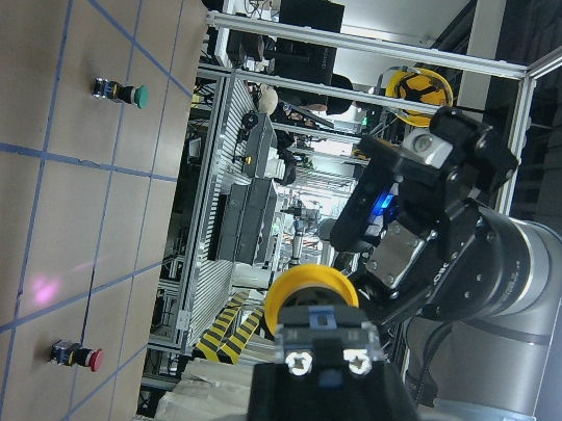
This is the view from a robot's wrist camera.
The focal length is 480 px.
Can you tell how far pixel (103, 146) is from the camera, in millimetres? 863 mm
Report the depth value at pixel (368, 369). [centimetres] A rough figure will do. 13 cm
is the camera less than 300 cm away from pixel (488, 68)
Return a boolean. true
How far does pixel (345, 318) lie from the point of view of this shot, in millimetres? 149 mm
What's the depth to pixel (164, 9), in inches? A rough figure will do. 41 in
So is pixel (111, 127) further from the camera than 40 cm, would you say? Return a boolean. true
